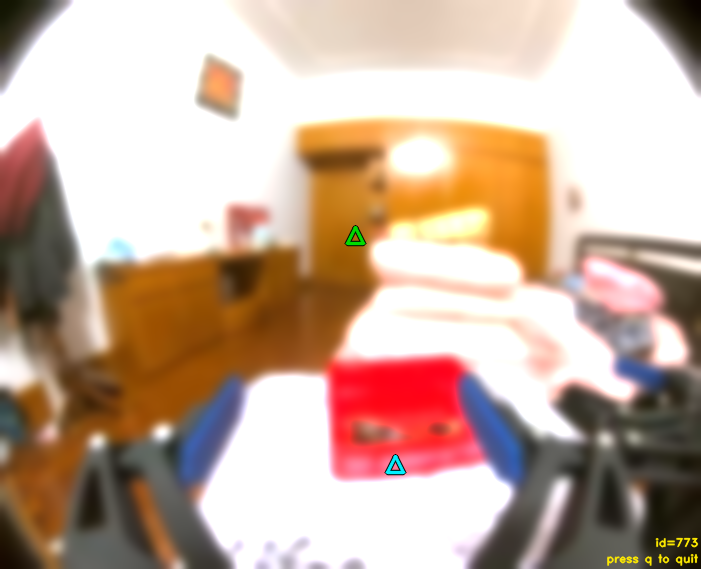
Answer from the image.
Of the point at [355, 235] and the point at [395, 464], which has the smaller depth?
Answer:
point at [395, 464]
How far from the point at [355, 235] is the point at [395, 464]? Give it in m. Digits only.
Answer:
3.87
